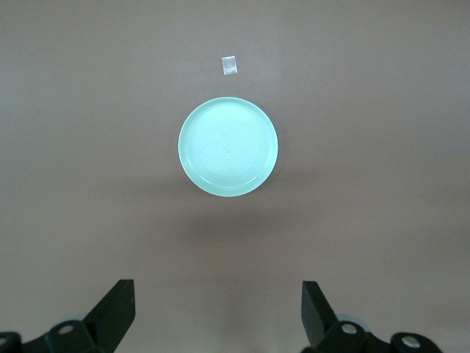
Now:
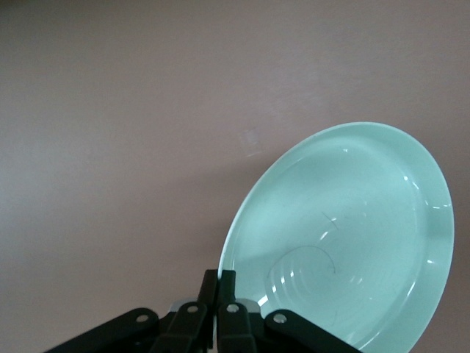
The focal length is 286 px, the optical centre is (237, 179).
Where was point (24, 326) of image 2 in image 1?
[3, 195]
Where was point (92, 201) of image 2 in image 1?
[96, 89]
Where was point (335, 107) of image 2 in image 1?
[283, 52]
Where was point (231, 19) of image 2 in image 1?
out of view
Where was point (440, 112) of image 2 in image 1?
[338, 67]
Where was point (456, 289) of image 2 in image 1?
[332, 174]
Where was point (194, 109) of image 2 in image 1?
[193, 34]
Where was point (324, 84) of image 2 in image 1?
[279, 37]
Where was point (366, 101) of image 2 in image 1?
[301, 53]
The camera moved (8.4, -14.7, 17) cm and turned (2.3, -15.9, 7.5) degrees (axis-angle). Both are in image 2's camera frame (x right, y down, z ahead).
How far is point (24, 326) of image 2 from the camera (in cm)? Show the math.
Same point in image 1: (3, 195)
Lens distortion: small
Without the rotation = (3, 195) rotated by (-2.3, 15.9, -7.5) degrees = (116, 224)
Parallax in y = 224 − 326 = -102 px
Pixels from centre = 224 − 179 = 45 px
Depth = (focal length × move down − pixels from centre × move ahead) ÷ parallax = (286 × (-14.7) − 45 × 17) ÷ (-102) = (-4204.2 − 765) ÷ (-102) = -4969.2 ÷ (-102) = 48.7 cm
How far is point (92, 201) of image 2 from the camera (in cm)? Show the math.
Same point in image 1: (96, 89)
Lens distortion: small
Without the rotation = (96, 89) rotated by (-2.3, 15.9, -7.5) degrees = (177, 121)
Parallax in x = 177 − 92 = 85 px
Pixels from centre = 177 − 237 = -60 px
Depth = (focal length × move right − pixels from centre × move ahead) ÷ parallax = (286 × 8.4 − (-60) × 17) ÷ 85 = (2402.4 − (-1020)) ÷ 85 = 3422.4 ÷ 85 = 40.3 cm
